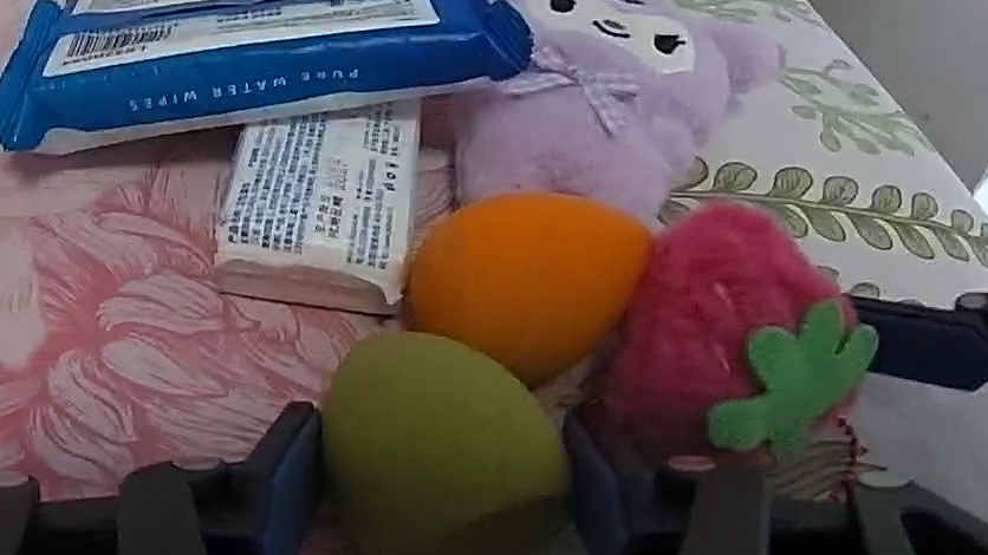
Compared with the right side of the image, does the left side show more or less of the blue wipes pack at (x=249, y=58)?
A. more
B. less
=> A.
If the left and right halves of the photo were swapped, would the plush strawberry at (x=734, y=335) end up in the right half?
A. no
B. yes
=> A.
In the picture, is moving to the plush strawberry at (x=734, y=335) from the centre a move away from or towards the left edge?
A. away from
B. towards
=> A.
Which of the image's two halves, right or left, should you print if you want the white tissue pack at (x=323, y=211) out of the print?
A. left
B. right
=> B.
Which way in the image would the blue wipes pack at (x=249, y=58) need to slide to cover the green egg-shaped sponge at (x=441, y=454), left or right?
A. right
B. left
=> A.
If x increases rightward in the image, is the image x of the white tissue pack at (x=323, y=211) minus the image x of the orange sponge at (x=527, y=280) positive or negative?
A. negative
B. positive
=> A.
